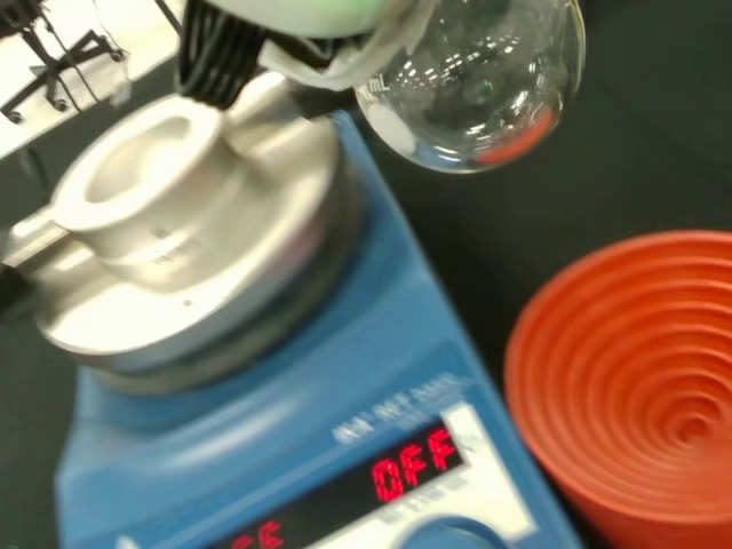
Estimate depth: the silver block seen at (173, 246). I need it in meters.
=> 0.252 meters from the camera.
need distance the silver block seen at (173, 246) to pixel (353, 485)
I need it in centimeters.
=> The distance is about 10.7 centimeters.
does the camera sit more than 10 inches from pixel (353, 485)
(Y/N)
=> N
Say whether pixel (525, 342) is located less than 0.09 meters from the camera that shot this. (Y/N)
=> N
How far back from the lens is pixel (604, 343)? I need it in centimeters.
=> Somewhere near 22.9 centimeters.
